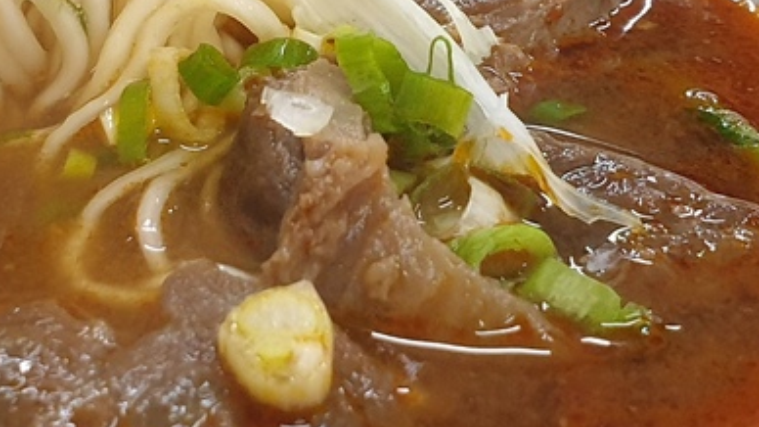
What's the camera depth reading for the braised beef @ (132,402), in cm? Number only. 20.9
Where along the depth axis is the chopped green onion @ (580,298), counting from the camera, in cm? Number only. 23.0
